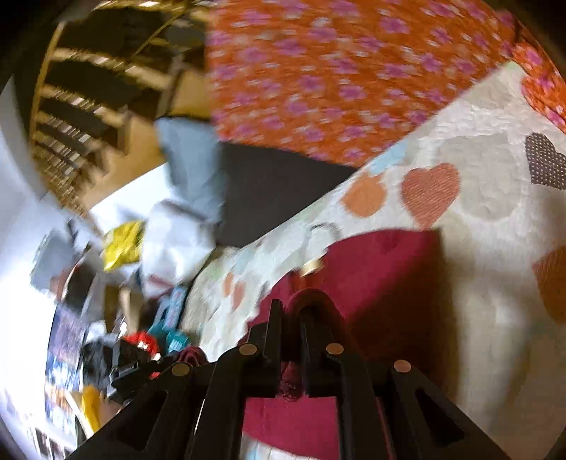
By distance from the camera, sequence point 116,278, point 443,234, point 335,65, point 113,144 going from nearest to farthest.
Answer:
point 443,234 < point 335,65 < point 113,144 < point 116,278

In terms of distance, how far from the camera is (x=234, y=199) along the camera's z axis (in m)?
0.587

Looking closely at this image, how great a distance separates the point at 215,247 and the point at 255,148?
0.570m

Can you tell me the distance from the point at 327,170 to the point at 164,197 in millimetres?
810

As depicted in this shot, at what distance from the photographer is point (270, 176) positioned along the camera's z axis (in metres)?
0.464

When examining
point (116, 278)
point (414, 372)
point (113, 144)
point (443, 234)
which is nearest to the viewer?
point (414, 372)

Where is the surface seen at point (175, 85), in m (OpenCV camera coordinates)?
(-0.299, -0.454, 0.412)

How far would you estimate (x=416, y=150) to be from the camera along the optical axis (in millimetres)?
243

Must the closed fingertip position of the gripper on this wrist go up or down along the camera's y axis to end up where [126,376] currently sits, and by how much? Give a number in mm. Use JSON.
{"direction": "down", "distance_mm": 173}

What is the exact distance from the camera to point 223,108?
12.78 inches

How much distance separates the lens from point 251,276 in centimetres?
57.9

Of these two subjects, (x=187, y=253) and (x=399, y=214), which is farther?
(x=187, y=253)

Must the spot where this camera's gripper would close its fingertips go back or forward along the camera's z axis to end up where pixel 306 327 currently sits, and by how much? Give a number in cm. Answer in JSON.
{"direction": "back", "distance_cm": 3.6}

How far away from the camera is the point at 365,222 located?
0.288 meters

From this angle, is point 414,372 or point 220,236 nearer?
point 414,372

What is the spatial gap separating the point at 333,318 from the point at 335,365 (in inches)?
1.43

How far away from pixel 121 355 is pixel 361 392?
351mm

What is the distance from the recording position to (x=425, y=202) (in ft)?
0.686

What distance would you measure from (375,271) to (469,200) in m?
0.132

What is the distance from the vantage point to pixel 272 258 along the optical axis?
504 mm

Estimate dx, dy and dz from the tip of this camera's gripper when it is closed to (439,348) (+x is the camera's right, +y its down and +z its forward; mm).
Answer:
(135, 49, 12)

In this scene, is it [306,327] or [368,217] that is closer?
[306,327]

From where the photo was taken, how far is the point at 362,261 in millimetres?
247

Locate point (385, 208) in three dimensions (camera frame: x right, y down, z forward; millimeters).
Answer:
(133, -57, 266)

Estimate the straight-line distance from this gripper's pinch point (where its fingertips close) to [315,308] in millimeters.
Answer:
25

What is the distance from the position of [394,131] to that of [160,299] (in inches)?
50.01

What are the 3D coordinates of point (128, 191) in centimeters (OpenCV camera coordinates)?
(-84.3, -31.6, 92.1)
